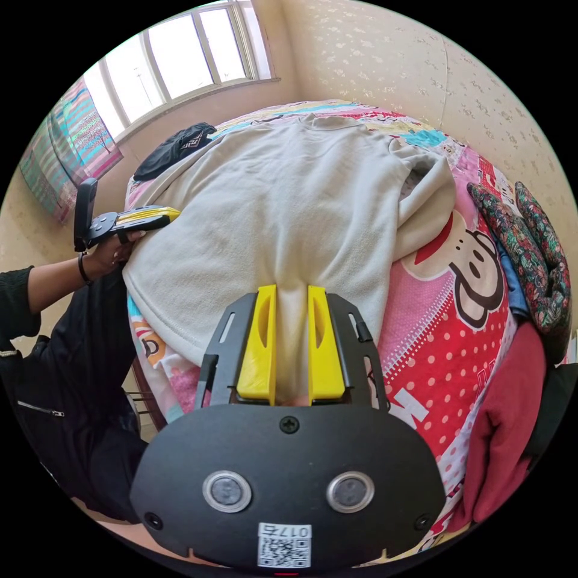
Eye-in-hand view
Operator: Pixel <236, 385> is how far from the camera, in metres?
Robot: Its depth is about 0.062 metres.
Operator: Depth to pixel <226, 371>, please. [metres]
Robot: Approximately 0.066 metres.
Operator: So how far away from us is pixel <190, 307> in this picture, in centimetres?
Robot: I'd say 14.3 centimetres.
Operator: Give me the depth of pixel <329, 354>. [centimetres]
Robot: I'd say 7.4 centimetres.
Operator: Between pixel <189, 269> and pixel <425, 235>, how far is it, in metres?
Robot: Roughly 0.281 metres.
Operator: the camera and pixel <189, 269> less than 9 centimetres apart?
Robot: No.
